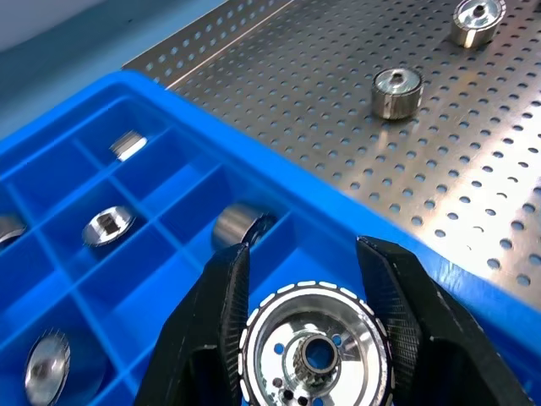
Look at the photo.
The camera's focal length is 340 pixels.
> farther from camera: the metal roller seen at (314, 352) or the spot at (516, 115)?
The spot at (516, 115) is further.
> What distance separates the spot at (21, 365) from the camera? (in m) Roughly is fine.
Close to 0.17 m.
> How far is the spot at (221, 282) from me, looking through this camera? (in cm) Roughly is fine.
8 cm from the camera.
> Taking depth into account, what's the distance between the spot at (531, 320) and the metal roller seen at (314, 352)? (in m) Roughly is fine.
Around 0.08 m.
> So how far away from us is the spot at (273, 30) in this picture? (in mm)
The depth is 397 mm.
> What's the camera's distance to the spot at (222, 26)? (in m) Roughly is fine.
It's roughly 0.38 m from the lens.
